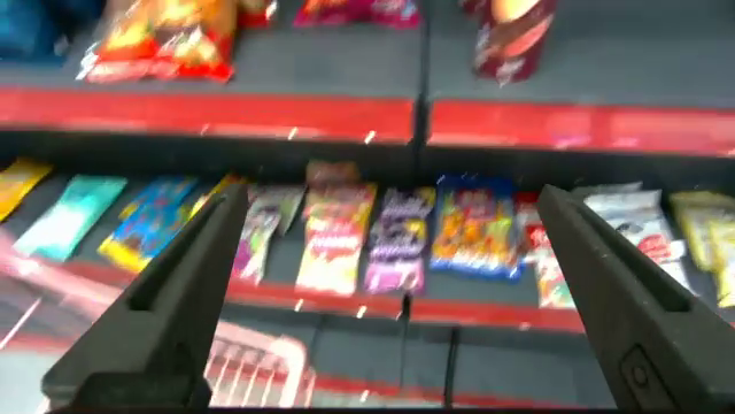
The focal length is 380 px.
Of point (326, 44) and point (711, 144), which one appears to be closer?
point (711, 144)

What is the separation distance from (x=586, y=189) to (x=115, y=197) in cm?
106.6

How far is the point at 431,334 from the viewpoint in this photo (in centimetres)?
102.1

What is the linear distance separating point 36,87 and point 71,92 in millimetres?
46

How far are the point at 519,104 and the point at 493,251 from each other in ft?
1.29

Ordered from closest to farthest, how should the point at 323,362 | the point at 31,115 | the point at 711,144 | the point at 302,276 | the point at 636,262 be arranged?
the point at 636,262, the point at 711,144, the point at 31,115, the point at 302,276, the point at 323,362

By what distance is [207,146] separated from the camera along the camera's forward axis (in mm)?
839

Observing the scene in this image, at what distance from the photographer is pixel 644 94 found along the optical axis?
1.139 feet

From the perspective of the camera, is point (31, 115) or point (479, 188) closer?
point (31, 115)

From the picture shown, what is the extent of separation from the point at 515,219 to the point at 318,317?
0.59m

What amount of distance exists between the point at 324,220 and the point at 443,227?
23.4 cm

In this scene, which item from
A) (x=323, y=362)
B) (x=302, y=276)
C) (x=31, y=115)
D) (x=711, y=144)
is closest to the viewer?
(x=711, y=144)

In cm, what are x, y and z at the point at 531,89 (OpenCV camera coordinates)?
(16.1, -12.2, 36.7)

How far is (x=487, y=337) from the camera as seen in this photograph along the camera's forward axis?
101.1cm

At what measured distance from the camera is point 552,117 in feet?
1.16

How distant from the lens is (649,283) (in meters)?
0.09

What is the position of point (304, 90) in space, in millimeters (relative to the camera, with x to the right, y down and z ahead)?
(-64, -127, 384)

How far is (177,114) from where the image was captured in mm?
410

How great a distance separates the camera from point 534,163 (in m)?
0.78

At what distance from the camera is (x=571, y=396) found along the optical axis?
92.8 cm

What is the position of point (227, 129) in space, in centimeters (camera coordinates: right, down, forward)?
(-15.2, -9.2, 40.7)

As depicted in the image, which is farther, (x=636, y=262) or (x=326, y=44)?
(x=326, y=44)

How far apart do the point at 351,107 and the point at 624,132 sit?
260 mm
